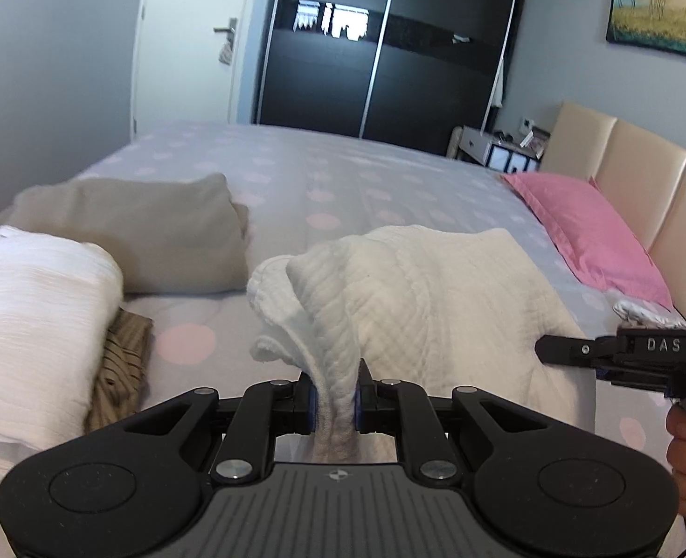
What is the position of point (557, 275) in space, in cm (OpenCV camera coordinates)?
(55.6, -1.2, 77.8)

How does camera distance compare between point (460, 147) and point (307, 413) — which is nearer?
point (307, 413)

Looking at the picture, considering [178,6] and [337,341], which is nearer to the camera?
[337,341]

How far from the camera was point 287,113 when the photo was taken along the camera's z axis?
2.277 metres

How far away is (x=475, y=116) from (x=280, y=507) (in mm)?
2827

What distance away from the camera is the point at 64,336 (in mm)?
228

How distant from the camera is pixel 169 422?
7.9 centimetres

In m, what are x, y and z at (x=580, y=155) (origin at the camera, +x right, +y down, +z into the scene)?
(1.195, -0.626, 1.370)

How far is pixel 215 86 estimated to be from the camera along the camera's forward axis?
2.050 meters

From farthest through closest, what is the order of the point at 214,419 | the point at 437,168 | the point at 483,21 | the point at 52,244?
the point at 483,21 → the point at 437,168 → the point at 52,244 → the point at 214,419

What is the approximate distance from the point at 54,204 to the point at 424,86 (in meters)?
2.443

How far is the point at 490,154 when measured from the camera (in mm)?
1752

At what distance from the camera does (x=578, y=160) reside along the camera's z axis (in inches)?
54.61

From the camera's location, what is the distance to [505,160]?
176.4 centimetres

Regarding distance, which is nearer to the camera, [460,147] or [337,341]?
[337,341]

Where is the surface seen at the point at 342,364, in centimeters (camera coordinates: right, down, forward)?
(0.0, 2.9, 11.5)

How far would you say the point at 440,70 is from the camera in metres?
2.139

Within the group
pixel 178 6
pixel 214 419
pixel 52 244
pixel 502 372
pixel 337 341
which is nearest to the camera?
pixel 214 419

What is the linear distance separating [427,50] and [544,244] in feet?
6.199

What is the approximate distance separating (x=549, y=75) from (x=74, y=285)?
2.510 m

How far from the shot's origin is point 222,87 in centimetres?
206.2

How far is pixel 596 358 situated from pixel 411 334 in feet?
0.396

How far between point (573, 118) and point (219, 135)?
173.5 centimetres
